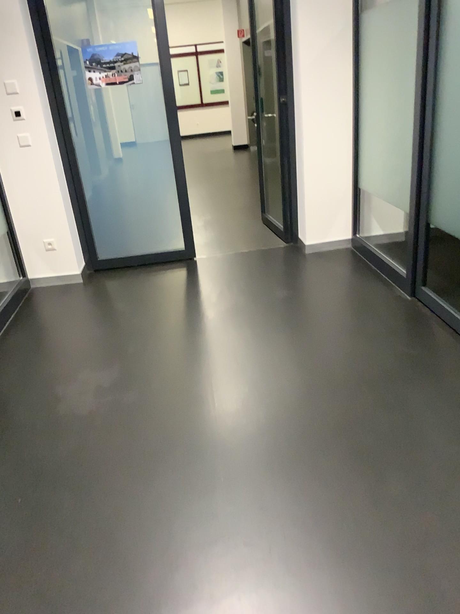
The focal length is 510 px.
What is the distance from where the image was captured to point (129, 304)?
11.9ft

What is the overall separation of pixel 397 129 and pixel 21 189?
2.89m

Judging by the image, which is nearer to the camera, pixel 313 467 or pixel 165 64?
pixel 313 467

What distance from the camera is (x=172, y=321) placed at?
3.31 meters

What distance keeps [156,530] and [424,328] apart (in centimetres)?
193

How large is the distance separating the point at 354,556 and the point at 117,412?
1.29m

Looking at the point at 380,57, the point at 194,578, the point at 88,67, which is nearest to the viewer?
the point at 194,578

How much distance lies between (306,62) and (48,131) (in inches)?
78.6

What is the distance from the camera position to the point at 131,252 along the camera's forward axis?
14.6ft

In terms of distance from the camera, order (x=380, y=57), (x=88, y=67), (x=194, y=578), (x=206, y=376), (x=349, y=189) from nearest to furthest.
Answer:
1. (x=194, y=578)
2. (x=206, y=376)
3. (x=380, y=57)
4. (x=88, y=67)
5. (x=349, y=189)

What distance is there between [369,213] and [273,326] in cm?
174

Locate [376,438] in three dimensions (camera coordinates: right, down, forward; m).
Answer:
(0.61, 0.57, 2.10)

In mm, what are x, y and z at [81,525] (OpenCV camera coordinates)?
(-528, 805, 1821)

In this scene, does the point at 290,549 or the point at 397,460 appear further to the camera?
the point at 397,460

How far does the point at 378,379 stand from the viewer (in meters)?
2.50

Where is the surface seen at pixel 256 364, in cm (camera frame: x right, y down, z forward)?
(15, 34, 272)

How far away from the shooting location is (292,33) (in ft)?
12.5

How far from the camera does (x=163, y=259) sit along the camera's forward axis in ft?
14.6

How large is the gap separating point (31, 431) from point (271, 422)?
1.12m

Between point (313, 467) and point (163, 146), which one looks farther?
point (163, 146)

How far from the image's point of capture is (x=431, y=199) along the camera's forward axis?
298 centimetres

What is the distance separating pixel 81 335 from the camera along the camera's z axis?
10.7 ft

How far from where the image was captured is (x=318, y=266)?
4016mm
